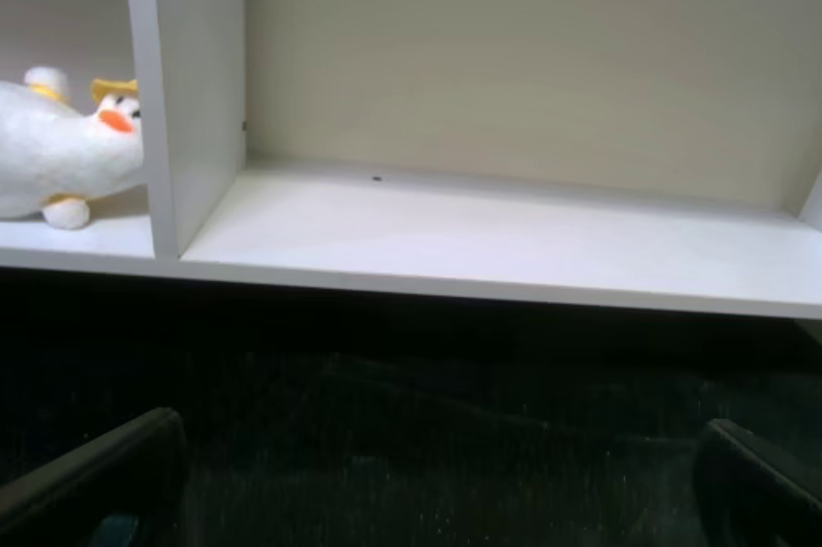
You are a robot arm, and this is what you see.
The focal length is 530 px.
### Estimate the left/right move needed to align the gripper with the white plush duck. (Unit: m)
Approximately 0.231 metres to the left.

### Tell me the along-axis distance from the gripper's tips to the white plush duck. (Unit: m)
Still 0.206 metres.

